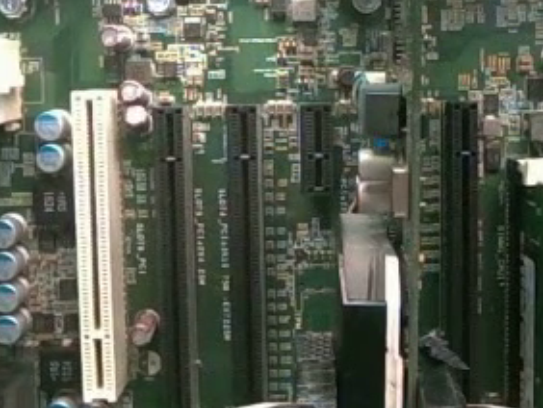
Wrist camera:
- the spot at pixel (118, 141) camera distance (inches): 8.5
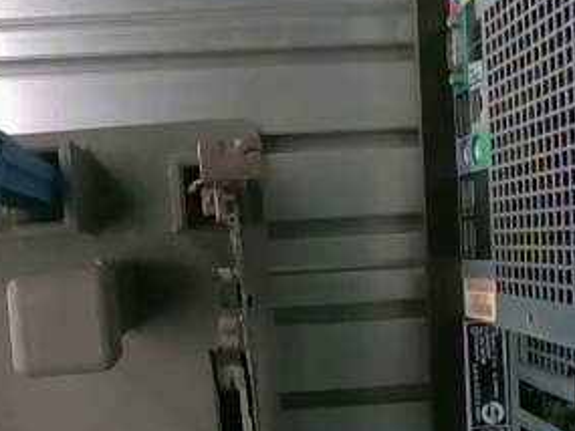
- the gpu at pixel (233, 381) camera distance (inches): 11.3
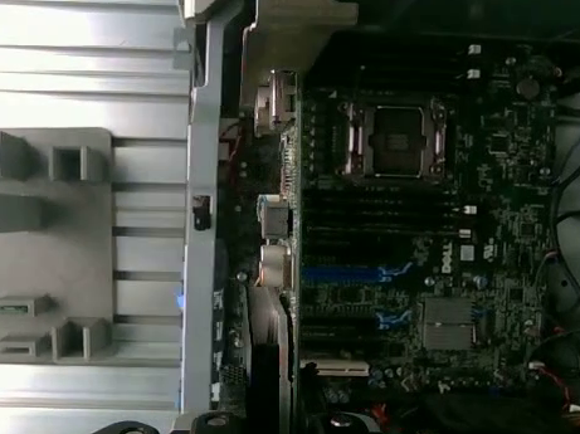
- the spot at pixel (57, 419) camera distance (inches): 16.9
